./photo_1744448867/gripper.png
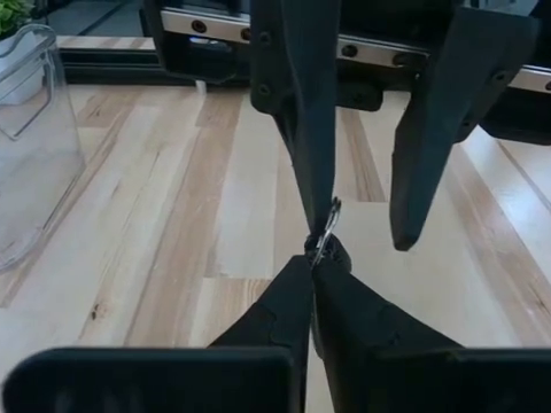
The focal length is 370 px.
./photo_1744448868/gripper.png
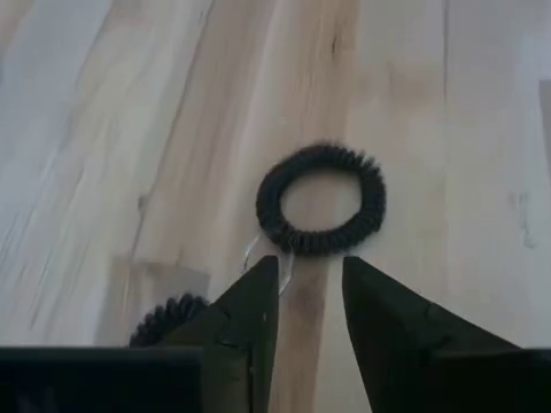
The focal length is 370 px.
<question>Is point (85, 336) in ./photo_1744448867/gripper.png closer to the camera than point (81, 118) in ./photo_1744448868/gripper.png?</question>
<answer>No</answer>
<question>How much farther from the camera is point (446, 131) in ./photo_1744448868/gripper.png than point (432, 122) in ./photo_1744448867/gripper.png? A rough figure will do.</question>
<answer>2 in</answer>
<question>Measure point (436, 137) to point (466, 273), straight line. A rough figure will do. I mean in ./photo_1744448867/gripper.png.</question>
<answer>About 6 in</answer>
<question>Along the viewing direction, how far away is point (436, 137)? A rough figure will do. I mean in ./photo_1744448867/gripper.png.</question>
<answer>About 5 in</answer>
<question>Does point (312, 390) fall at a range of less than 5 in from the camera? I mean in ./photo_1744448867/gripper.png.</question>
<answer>No</answer>
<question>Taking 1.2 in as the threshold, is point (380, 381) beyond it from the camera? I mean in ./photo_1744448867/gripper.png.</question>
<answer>Yes</answer>
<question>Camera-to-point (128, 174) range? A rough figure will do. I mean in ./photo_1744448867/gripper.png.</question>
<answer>About 13 in</answer>
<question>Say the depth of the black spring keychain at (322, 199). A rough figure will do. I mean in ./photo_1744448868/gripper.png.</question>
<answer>About 6 in</answer>
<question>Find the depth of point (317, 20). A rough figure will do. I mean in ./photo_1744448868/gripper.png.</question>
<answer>About 8 in</answer>
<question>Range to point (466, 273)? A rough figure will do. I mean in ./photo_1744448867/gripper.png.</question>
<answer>About 9 in</answer>
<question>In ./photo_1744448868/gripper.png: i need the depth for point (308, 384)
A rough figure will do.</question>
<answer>About 5 in</answer>
